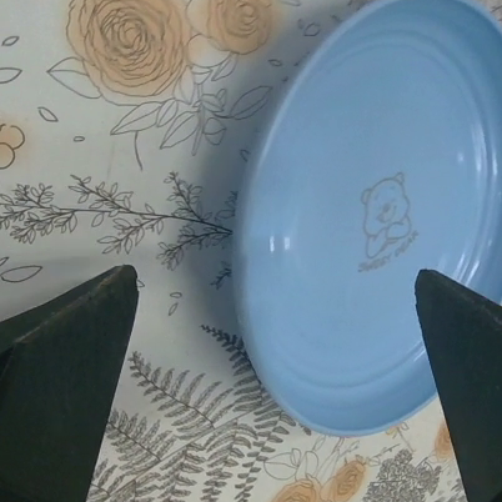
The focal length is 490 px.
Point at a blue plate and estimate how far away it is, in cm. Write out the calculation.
Location: (393, 160)
Edge pixels: (273, 394), (497, 25)
Span in pixels = √((497 - 273)² + (394 - 25)²) = 432 px
Physical span ≈ 18.8 cm
Depth = focal length × physical span / span in pixels = 490 × 18.8 / 432 = 21.3 cm
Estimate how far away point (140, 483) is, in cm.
19.0
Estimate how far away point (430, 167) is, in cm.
24.9
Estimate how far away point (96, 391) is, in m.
0.117
